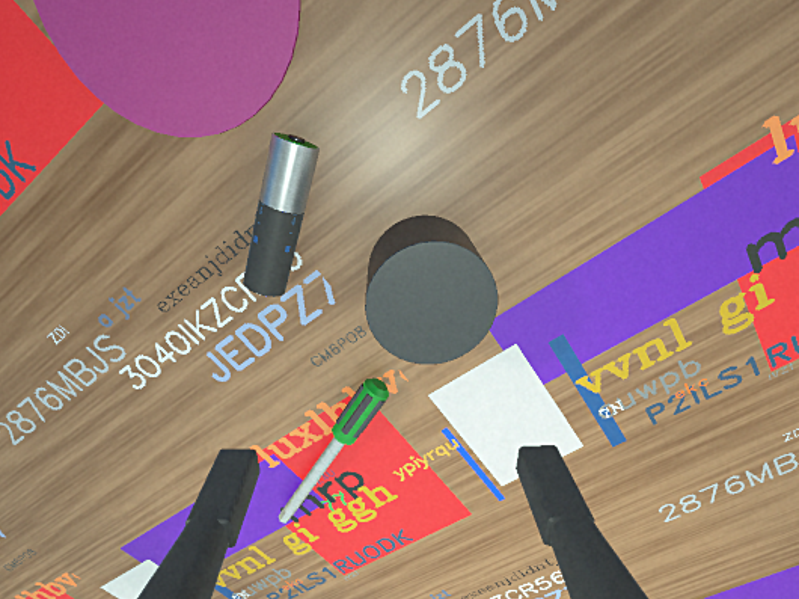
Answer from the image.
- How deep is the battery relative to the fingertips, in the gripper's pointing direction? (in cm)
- around 12.4 cm
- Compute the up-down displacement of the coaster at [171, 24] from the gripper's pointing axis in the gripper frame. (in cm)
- up: 10.2 cm
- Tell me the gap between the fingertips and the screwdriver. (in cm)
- around 16.2 cm
